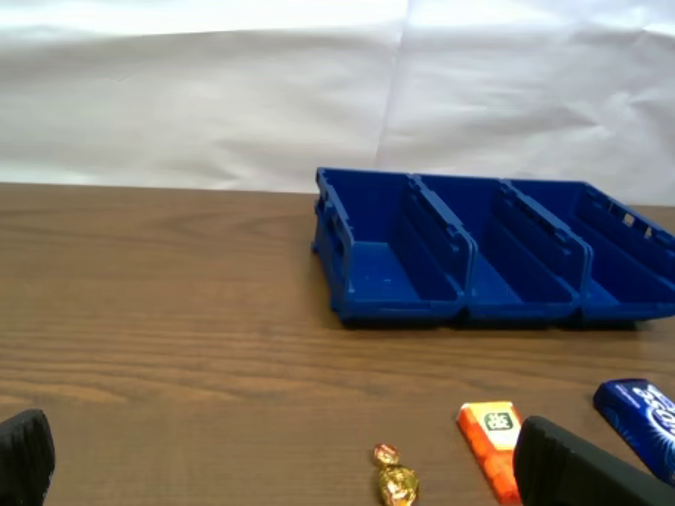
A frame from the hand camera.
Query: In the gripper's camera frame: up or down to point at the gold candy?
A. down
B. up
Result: A
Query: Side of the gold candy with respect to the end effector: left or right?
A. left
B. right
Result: B
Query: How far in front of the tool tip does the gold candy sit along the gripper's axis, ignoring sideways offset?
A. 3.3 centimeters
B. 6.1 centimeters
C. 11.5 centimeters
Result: C
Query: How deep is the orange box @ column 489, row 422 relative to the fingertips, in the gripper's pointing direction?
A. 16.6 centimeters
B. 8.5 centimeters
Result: A
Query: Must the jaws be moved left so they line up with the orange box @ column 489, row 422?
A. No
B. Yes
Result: A
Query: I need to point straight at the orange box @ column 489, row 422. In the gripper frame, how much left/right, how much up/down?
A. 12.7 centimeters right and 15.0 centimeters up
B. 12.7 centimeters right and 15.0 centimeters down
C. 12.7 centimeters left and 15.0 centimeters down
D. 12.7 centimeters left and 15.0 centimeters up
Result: B
